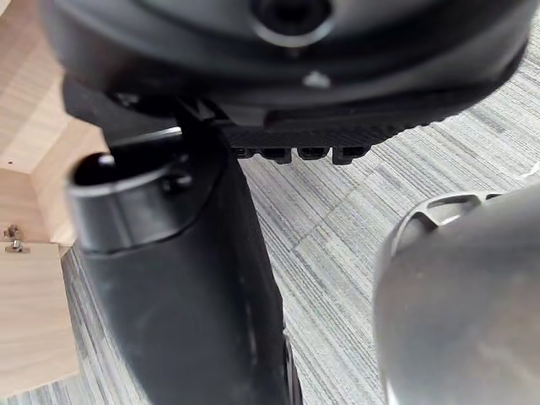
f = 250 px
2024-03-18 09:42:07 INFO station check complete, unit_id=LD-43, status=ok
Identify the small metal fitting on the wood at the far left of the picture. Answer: It is a metal cabinet hinge.
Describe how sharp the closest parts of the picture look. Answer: Rather soft and blurry
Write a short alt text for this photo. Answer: Close view of black gripper parts and a smooth silver object above a grey streaked floor, with pale wood at the left.
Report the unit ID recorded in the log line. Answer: LD-43
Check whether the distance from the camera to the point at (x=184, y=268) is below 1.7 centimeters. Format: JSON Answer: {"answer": false}
